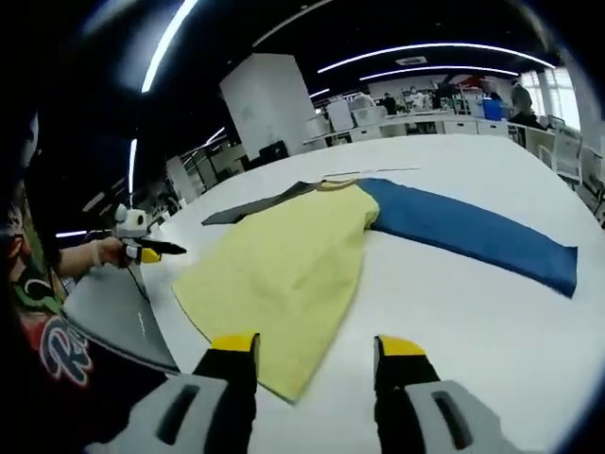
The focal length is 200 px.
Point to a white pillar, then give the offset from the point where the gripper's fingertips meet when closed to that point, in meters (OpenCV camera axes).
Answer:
[269,110], offset (-0.663, -2.002, 2.282)

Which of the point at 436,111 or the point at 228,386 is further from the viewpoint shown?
the point at 436,111

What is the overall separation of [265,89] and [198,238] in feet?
9.284

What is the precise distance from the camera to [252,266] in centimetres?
28.9

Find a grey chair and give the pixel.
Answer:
(113, 318)

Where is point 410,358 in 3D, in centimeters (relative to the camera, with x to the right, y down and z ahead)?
(4.6, 5.5, 7.5)

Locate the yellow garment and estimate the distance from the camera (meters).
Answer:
(283, 269), 0.258 meters

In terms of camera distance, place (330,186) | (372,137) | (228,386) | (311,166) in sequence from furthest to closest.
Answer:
(372,137), (311,166), (330,186), (228,386)

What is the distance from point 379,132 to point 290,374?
2.440 meters

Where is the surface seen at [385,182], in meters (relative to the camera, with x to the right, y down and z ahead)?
(0.150, -0.128, 0.389)

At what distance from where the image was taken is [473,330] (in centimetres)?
10.8

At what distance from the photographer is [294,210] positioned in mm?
411

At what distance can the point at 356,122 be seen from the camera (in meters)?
2.128

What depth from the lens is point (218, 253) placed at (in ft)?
1.229

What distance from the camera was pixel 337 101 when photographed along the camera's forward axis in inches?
80.44

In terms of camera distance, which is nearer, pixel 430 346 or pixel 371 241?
pixel 430 346

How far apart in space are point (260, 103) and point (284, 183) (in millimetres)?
2662

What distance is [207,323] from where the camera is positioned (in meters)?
0.215

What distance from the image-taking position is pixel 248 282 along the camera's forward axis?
26.0 cm

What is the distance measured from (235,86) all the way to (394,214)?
11.740 ft
